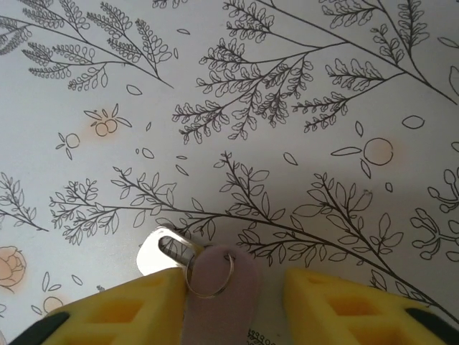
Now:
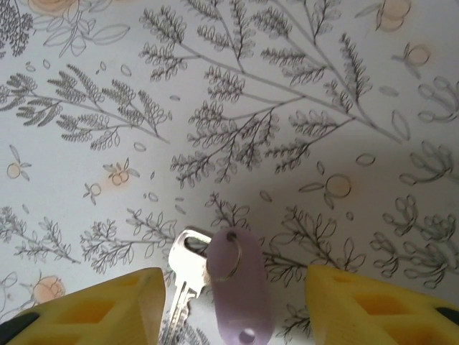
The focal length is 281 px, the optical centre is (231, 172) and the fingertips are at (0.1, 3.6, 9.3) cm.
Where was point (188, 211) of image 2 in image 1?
[192, 173]
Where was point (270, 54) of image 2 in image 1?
out of view
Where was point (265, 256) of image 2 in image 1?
[283, 231]
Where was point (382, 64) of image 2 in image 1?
[445, 8]
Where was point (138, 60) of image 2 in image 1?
out of view
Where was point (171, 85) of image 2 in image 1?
[180, 14]
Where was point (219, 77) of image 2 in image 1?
[242, 10]
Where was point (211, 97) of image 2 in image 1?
[230, 34]
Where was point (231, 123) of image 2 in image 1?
[253, 68]
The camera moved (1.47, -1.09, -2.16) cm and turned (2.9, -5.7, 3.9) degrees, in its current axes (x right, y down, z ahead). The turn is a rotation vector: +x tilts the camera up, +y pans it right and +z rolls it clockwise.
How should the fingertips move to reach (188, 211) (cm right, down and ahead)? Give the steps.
Match in image 1: (192, 173)
Lens distortion: small
With the camera's turn undone = (192, 173) rotated by (-2.9, 5.7, -3.9) degrees = (221, 189)
Disparity in x = 221 - 188 = 33 px
Pixels from centre = 221 - 231 = -10 px
Depth = (focal length * move right - pixels from centre * move ahead) / disparity = (281 * 1.47 - (-10) * (-2.16)) / 33 = (413.07 - 21.6) / 33 = 391.47 / 33 = 11.9 cm
Right of the camera = (x - centre x) * depth / focal length = (188 - 231) * 11.9 / 281 = -1.8 cm
Down from the camera = (y - centre y) * depth / focal length = (211 - 172) * 11.9 / 281 = 1.7 cm
Offset = (right, down, depth) - fingertips = (-1.8, 1.7, 11.9) - (0.1, 3.6, 9.3) = (-1.9, -1.9, 2.6) cm
Would closing now pinch that exact spot? no
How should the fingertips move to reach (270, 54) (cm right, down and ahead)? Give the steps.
Match in image 1: out of view, so can't triangulate
Depth by eye ≈ 11.4 cm
Right of the camera = (x - centre x) * depth / focal length = (270 - 231) * 11.4 / 281 = 1.6 cm
Down from the camera = (y - centre y) * depth / focal length = (54 - 172) * 11.4 / 281 = -4.8 cm
Offset = (right, down, depth) - fingertips = (1.6, -4.8, 11.4) - (0.1, 3.6, 9.3) = (1.5, -8.4, 2.1) cm
Would closing now pinch that exact spot? no
